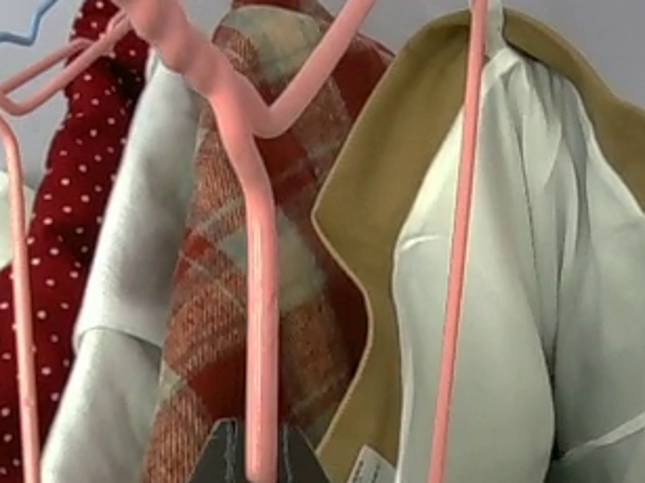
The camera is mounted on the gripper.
Find which of the spot at <393, 118> and the spot at <152, 202> lies farther from the camera. Reply in plain English.
Answer:
When the spot at <393, 118> and the spot at <152, 202> are compared by camera distance, the farther is the spot at <152, 202>.
I need to know if the spot at <11, 332> is closer than 30in to the camera. (yes/no)
Answer:
Yes.
Of the spot at <232, 450> and the spot at <209, 133>, which lies nearer to the camera? Reply in plain English.
Answer:
Comparing how far the spot at <232, 450> and the spot at <209, 133> are from the camera, the nearer is the spot at <232, 450>.
Is the spot at <299, 389> less than 30in from the camera? (yes/no)
Answer:
Yes.
Please determine how far apart the spot at <209, 133> and the spot at <40, 250> are. Reply in plain English.
Answer:
The distance from the spot at <209, 133> to the spot at <40, 250> is 3.7in.
What depth would a depth sensor at the camera report for the spot at <40, 250>? Reply in plain English.
Answer:
The spot at <40, 250> appears at a camera distance of 14.6in.
